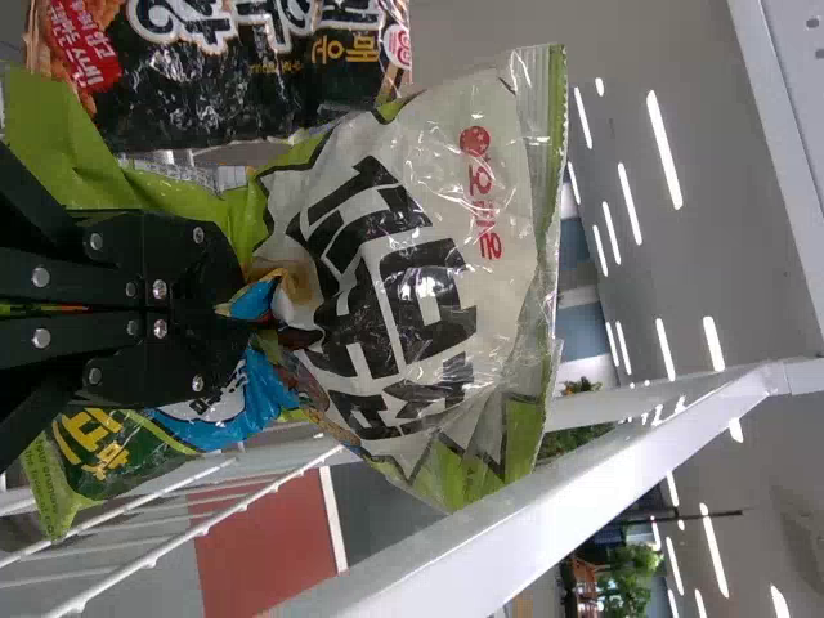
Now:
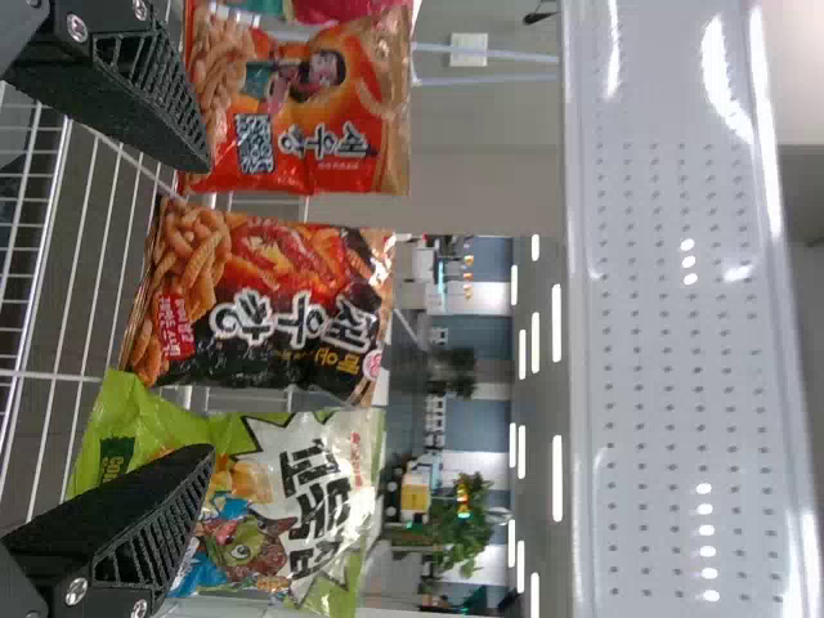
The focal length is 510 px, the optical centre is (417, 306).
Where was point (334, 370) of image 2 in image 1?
[343, 64]
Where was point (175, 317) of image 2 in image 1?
[77, 26]
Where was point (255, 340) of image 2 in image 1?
[212, 45]
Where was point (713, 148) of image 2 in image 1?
out of view
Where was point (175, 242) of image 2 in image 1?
out of view
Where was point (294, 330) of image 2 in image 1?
[265, 18]
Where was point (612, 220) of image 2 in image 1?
out of view
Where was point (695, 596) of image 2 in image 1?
out of view
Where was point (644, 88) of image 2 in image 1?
out of view
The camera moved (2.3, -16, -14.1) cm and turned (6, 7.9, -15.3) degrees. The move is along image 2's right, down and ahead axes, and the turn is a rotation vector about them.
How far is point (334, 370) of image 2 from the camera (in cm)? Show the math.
In image 1: (343, 64)
Lens distortion: small
Corrected for the turn = (343, 64) rotated by (-6, -7.9, 15.3) degrees = (334, 102)
Disparity in y = 102 - 370 = -268 px
Pixels from centre = 102 - 306 = -204 px
Depth = (focal length × move down - pixels from centre × move ahead) / disparity = (510 × (-16) - (-204) × (-14.1)) / (-268) = (-8160 - 2876.4) / (-268) = -11036.4 / (-268) = 41.2 cm
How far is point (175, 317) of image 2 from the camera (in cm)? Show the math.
In image 1: (77, 26)
Lens distortion: small
Corrected for the turn = (77, 26) rotated by (-6, -7.9, 15.3) degrees = (78, -21)
Disparity in y = -21 - 317 = -338 px
Pixels from centre = -21 - 306 = -327 px
Depth = (focal length × move down - pixels from centre × move ahead) / disparity = (510 × (-16) - (-327) × (-14.1)) / (-338) = (-8160 - 4610.7) / (-338) = -12770.7 / (-338) = 37.8 cm
